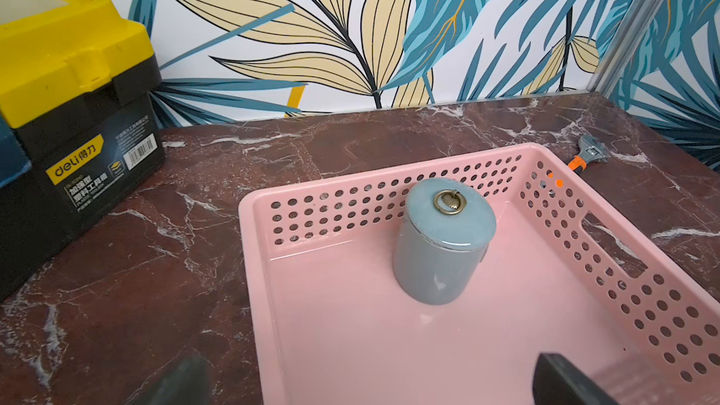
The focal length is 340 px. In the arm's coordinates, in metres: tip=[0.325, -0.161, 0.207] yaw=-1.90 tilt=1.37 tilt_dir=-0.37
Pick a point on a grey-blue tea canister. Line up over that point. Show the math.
Grey-blue tea canister: pixel (436, 251)
Going straight down, the gripper lands: below the picture
Error right in the picture: about 0.073 m
Error up in the picture: about 0.139 m
Picture right, in the arm's axes = (cos(yaw), sin(yaw)) = (cos(-1.90), sin(-1.90)) = (-0.323, -0.946)
Picture up, in the arm's axes = (-sin(yaw), cos(yaw)) = (0.946, -0.323)
Move = error right * picture right + error up * picture up = 0.073 * (-0.323, -0.946) + 0.139 * (0.946, -0.323) = (0.108, -0.114) m
Target = tip + move = (0.325, -0.161) + (0.108, -0.114) = (0.433, -0.275) m
Length of the move = sqrt(0.108^2 + (-0.114)^2) = 0.157 m
Lined up before the move (within 0.02 m)? 0.157 >= 0.02, so no
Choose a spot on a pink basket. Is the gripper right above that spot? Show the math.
Pink basket: pixel (252, 240)
Going straight down, the gripper lands: below the picture
Error right in the picture: about -0.072 m
Error up in the picture: about 0.131 m
Picture right, in the arm's axes = (cos(yaw), sin(yaw)) = (cos(-1.90), sin(-1.90)) = (-0.323, -0.946)
Picture up, in the arm's axes = (-sin(yaw), cos(yaw)) = (0.946, -0.323)
Move = error right * picture right + error up * picture up = -0.072 * (-0.323, -0.946) + 0.131 * (0.946, -0.323) = (0.147, 0.026) m
Target = tip + move = (0.325, -0.161) + (0.147, 0.026) = (0.472, -0.135) m
Length of the move = sqrt(0.147^2 + 0.026^2) = 0.149 m
Lined up (within 0.02 m)? 0.149 >= 0.02, so no
